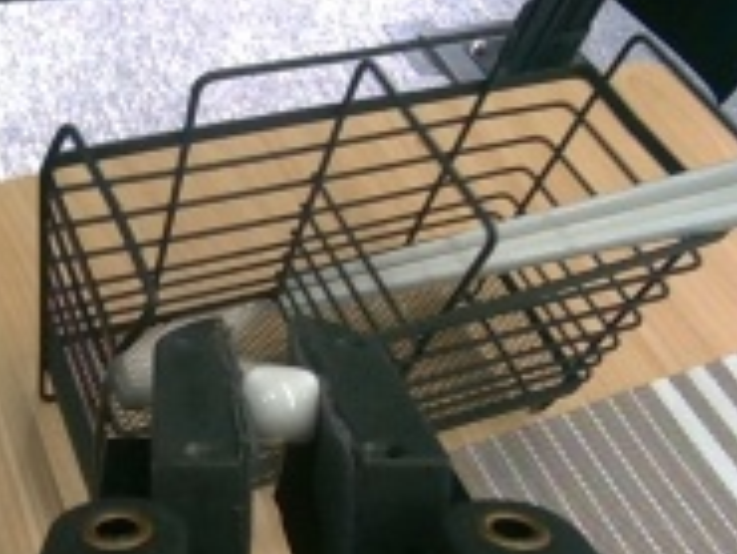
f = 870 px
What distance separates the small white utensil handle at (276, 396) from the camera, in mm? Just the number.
88

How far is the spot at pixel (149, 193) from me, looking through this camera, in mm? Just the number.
418

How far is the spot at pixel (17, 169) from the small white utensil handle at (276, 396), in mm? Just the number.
1232

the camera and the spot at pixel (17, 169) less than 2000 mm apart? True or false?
true

